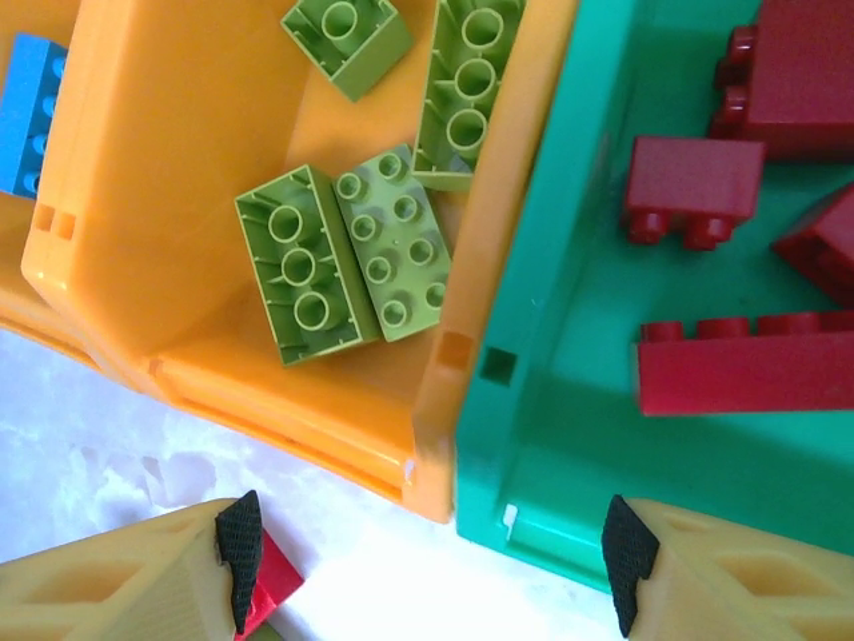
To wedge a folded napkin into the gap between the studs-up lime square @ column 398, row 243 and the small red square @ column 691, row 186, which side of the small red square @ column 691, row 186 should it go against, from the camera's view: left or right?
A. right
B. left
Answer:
B
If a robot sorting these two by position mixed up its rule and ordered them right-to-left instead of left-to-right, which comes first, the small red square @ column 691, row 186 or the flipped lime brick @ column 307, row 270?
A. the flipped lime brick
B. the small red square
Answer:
B
